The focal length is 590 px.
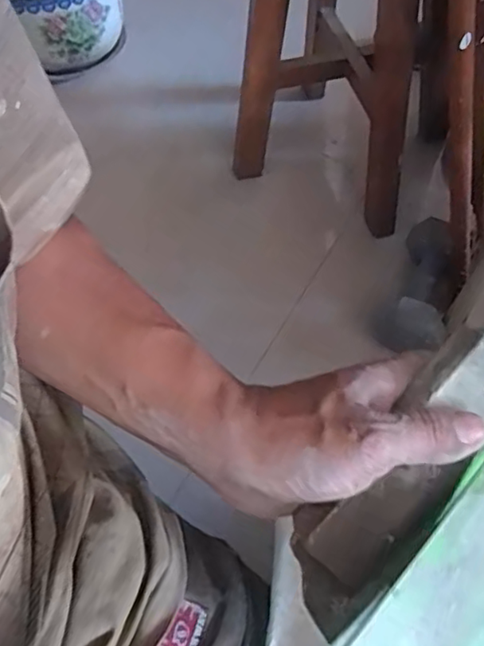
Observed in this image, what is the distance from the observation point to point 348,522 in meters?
0.292

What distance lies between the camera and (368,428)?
26.6 cm

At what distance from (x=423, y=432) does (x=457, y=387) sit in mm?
36

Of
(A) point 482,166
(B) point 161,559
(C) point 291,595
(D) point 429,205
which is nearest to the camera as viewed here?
(B) point 161,559

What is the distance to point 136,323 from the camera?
30.4 cm

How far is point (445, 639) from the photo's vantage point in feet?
1.061

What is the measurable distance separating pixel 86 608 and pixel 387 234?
1.975ft

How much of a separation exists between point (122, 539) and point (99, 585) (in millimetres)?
28

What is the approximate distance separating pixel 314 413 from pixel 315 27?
72.1 centimetres

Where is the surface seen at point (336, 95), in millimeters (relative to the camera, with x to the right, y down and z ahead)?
(160, -386, 940)

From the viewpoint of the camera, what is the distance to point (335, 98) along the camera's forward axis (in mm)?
942

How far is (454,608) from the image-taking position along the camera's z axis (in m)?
0.322

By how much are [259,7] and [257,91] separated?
0.110 meters

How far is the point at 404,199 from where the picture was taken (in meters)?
0.929

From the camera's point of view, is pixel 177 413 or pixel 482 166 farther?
pixel 482 166

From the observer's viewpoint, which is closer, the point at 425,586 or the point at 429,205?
the point at 425,586

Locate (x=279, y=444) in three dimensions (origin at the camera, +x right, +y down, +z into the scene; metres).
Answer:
(0.018, 0.052, 0.272)

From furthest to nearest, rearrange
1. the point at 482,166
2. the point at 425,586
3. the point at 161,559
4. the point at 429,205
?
1. the point at 429,205
2. the point at 482,166
3. the point at 161,559
4. the point at 425,586

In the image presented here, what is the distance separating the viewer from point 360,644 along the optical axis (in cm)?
31.7

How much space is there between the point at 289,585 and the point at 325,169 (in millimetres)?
643

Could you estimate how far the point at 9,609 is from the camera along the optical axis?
0.293 m

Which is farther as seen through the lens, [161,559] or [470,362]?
[161,559]

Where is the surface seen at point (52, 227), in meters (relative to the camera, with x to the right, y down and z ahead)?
(-0.098, -0.052, 0.317)
